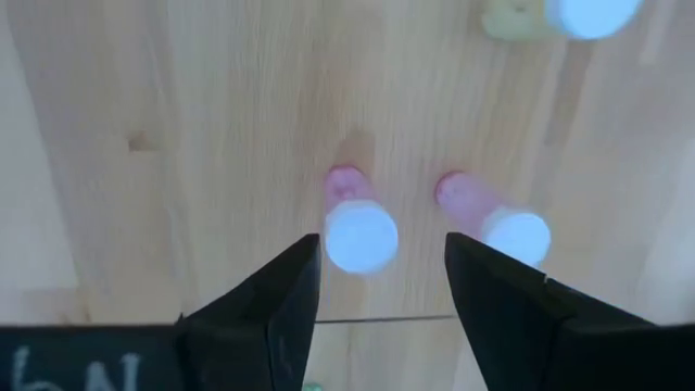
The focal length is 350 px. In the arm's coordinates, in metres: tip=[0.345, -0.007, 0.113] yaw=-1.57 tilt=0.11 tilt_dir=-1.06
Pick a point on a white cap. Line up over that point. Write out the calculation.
White cap: pixel (361, 238)
Spot straight below the gripper: (372, 230)
Offset right in the image: about -0.004 m
Offset up in the image: about -0.003 m
Image right, in the arm's axes = (cos(yaw), sin(yaw)) = (cos(-1.57), sin(-1.57)) = (0.001, -1.000)
Image up, in the arm's axes = (-sin(yaw), cos(yaw)) = (1.000, 0.001)
Move = offset right * image right + offset up * image up = -0.004 * (0.001, -1.000) + (-0.003) * (1.000, 0.001) = (-0.003, 0.004) m
Target = tip + move = (0.345, -0.007) + (-0.003, 0.004) = (0.342, -0.003) m
Distance to move = sqrt((-0.003)^2 + 0.004^2) = 0.005 m
Lined up before the move (within 0.02 m)? 0.005 < 0.02, so yes
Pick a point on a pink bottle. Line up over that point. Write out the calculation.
Pink bottle: pixel (497, 223)
Spot straight below the gripper: (372, 230)
Offset right in the image: about 0.051 m
Offset up in the image: about -0.002 m
Image right, in the arm's axes = (cos(yaw), sin(yaw)) = (cos(-1.57), sin(-1.57)) = (0.001, -1.000)
Image up, in the arm's axes = (-sin(yaw), cos(yaw)) = (1.000, 0.001)
Move = offset right * image right + offset up * image up = 0.051 * (0.001, -1.000) + (-0.002) * (1.000, 0.001) = (-0.002, -0.051) m
Target = tip + move = (0.345, -0.007) + (-0.002, -0.051) = (0.343, -0.058) m
Distance to move = sqrt((-0.002)^2 + (-0.051)^2) = 0.051 m
Lined up before the move (within 0.02 m)? 0.051 >= 0.02, so no
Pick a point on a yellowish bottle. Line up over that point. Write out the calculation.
Yellowish bottle: pixel (517, 20)
Spot straight below the gripper: (372, 230)
Offset right in the image: about 0.061 m
Offset up in the image: about 0.074 m
Image right, in the arm's axes = (cos(yaw), sin(yaw)) = (cos(-1.57), sin(-1.57)) = (0.001, -1.000)
Image up, in the arm's axes = (-sin(yaw), cos(yaw)) = (1.000, 0.001)
Move = offset right * image right + offset up * image up = 0.061 * (0.001, -1.000) + 0.074 * (1.000, 0.001) = (0.074, -0.061) m
Target = tip + move = (0.345, -0.007) + (0.074, -0.061) = (0.419, -0.068) m
Distance to move = sqrt(0.074^2 + (-0.061)^2) = 0.096 m
Lined up before the move (within 0.02 m)? 0.096 >= 0.02, so no
